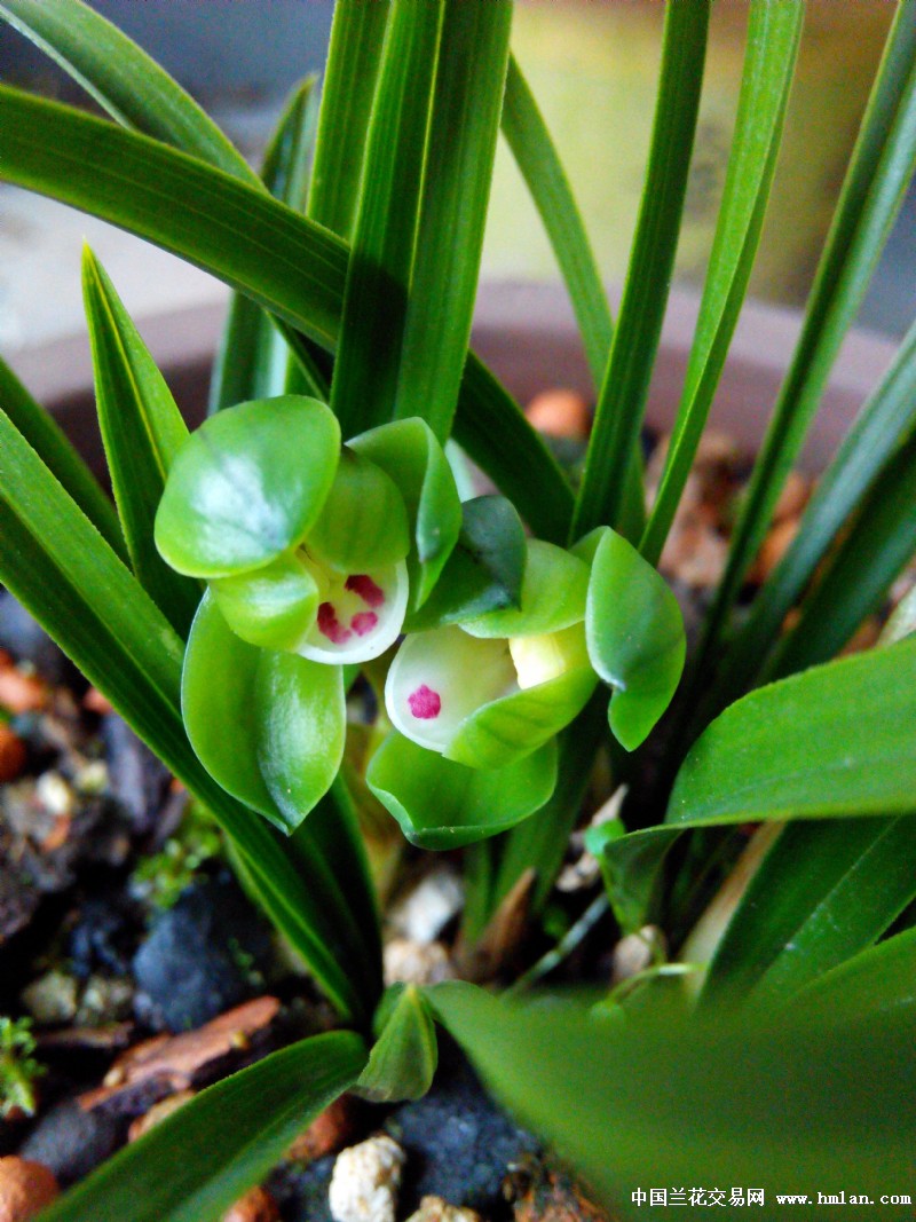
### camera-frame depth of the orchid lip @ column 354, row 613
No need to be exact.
~5 inches

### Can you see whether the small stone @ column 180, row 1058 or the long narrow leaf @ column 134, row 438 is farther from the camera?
the small stone

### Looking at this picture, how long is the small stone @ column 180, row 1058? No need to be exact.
~1 inch

